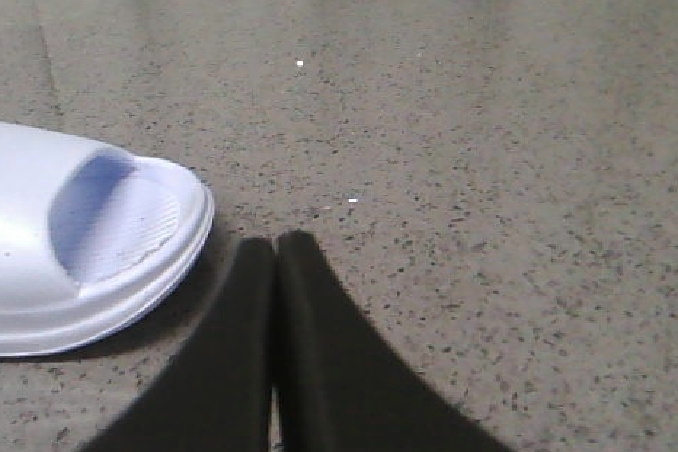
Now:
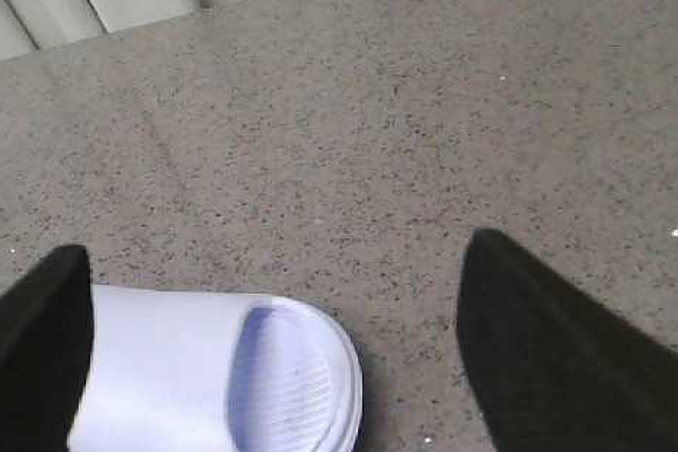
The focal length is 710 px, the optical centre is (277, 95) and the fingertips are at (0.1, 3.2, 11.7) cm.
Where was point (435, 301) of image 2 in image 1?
[311, 196]
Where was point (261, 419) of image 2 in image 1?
[92, 250]
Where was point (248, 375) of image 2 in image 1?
[92, 216]
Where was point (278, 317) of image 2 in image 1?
[139, 177]
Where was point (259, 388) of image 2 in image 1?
[99, 226]
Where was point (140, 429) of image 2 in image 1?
out of view
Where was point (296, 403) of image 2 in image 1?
[133, 241]
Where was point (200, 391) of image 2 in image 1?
[26, 193]
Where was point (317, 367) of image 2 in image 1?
[167, 209]
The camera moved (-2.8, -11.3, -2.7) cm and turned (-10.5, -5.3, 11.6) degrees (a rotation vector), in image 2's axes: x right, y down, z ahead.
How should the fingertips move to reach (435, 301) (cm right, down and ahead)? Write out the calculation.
In image 1: (311, 196)
Lens distortion: small
Without the rotation = (311, 196) rotated by (10.5, 5.3, -11.6) degrees = (383, 51)
Parallax in y = 51 - 301 = -250 px
Pixels from centre = 51 - 95 = -44 px
Depth = (focal length * move down - pixels from centre * move ahead) / parallax = (710 * (-11.3) - (-44) * (-2.7)) / (-250) = (-8023 - 118.8) / (-250) = -8141.8 / (-250) = 32.6 cm
Right of the camera = (x - centre x) * depth / focal length = (435 - 277) * 32.6 / 710 = 7.3 cm
Down from the camera = (y - centre y) * depth / focal length = (301 - 95) * 32.6 / 710 = 9.5 cm
From the fingertips = (right, down, depth) - fingertips = (7.3, 9.5, 32.6) - (0.1, 3.2, 11.7) = (7.2, 6.3, 20.9) cm
Between the fingers? no
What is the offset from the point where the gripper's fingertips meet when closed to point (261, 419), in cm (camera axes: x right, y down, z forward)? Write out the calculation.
In image 1: (92, 250)
Lens distortion: small
Without the rotation = (92, 250) rotated by (10.5, 5.3, -11.6) degrees = (185, 143)
Parallax in y = 143 - 419 = -276 px
Pixels from centre = 143 - 95 = 48 px
Depth = (focal length * move down - pixels from centre * move ahead) / parallax = (710 * (-11.3) - 48 * (-2.7)) / (-276) = (-8023 - (-129.6)) / (-276) = -7893.4 / (-276) = 28.6 cm
Right of the camera ≈ -0.7 cm
Down from the camera ≈ 12.9 cm
From the fingertips = (right, down, depth) - fingertips = (-0.7, 12.9, 28.6) - (0.1, 3.2, 11.7) = (-0.8, 9.7, 16.9) cm
Between the fingers? no
